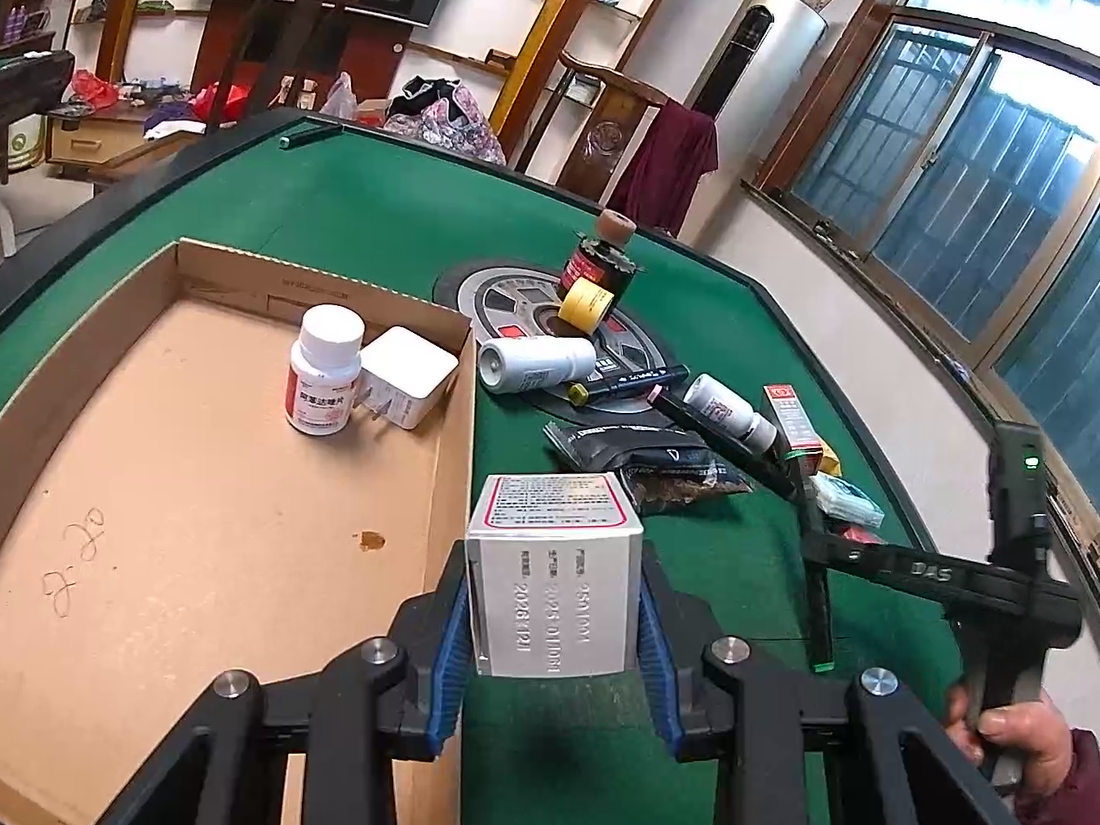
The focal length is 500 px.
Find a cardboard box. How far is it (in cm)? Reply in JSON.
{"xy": [554, 546], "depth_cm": 10.1}
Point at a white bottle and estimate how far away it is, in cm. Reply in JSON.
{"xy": [327, 351], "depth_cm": 20.2}
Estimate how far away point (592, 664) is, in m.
0.10
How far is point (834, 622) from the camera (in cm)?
29.4
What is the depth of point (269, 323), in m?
0.27
